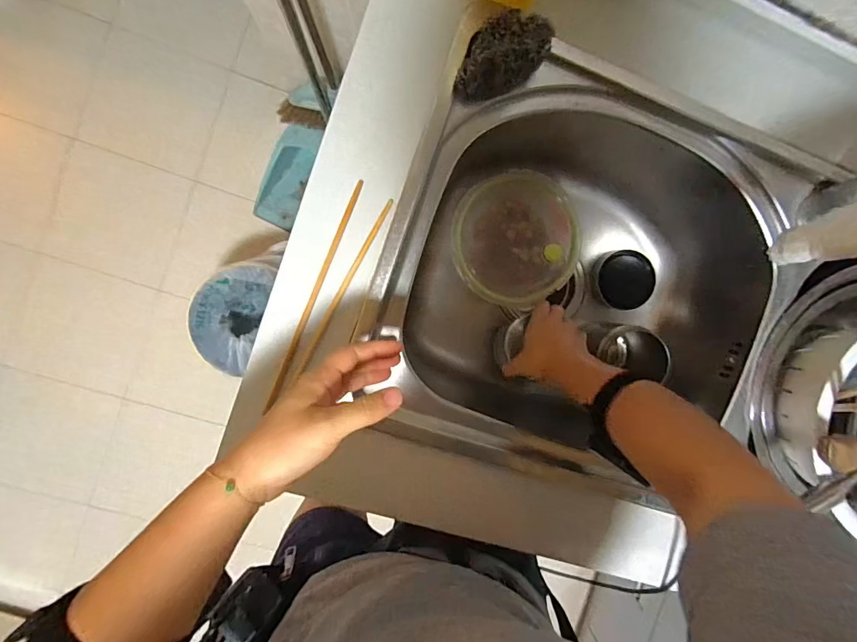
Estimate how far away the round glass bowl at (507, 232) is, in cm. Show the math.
Endpoints: (516, 170), (517, 313)
Real size ≈ 19.8 cm
Size in the image = √((517 - 516)² + (313 - 170)²) = 143 px
Focal length ≈ 440 px
Depth = focal length · real size / size in the image = 440 · 19.8 / 143 = 60.9 cm
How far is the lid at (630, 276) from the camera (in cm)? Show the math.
Endpoints: (626, 250), (626, 310)
Real size ≈ 9.1 cm
Size in the image = 310 - 250 = 60 px
Depth = focal length · real size / size in the image = 440 · 9.1 / 60 = 66.7 cm
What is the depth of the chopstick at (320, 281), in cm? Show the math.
Endpoints: (360, 180), (267, 410)
Real size ≈ 23.3 cm
Size in the image = √((360 - 267)² + (410 - 180)²) = 248 px
Depth = focal length · real size / size in the image = 440 · 23.3 / 248 = 41.3 cm
